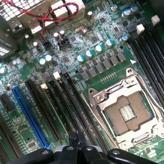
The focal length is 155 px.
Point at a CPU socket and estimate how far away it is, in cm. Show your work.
Pixel: (125, 112)
Opposite edges: (106, 126), (152, 96)
Size in the image = √((152 − 106)² + (126 − 96)²) = 55 px
True size ≈ 7.1 cm
Depth = focal length × true size / size in the image = 155 × 7.1 / 55 = 20.0 cm
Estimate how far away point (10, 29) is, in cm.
18.9
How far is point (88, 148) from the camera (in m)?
0.116
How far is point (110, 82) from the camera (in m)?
0.203
